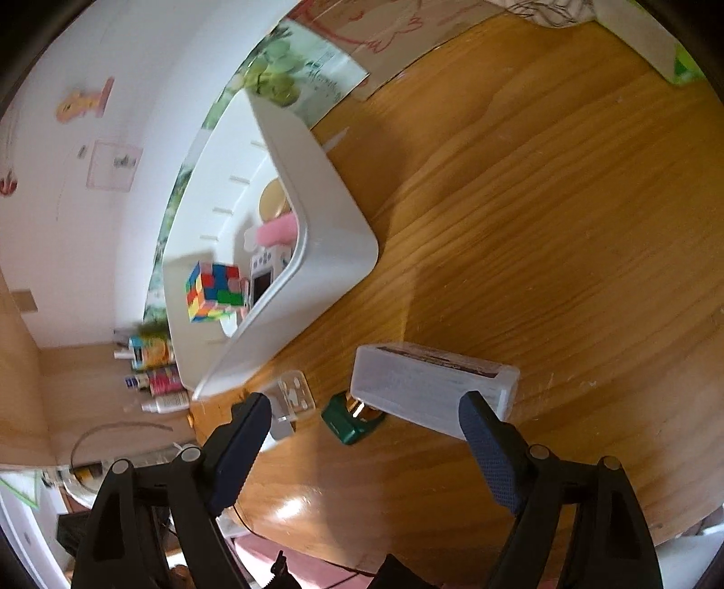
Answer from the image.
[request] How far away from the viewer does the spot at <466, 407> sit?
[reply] 10.2 centimetres from the camera.
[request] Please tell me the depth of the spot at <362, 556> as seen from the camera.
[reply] It's 25.3 centimetres away.
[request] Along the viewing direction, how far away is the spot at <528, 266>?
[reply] The spot at <528, 266> sits about 14.7 centimetres away.
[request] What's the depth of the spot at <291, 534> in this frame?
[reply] I'd say 35.0 centimetres.
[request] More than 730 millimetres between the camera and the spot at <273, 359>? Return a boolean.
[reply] False
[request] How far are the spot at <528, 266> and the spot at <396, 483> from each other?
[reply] My estimate is 20.3 centimetres.
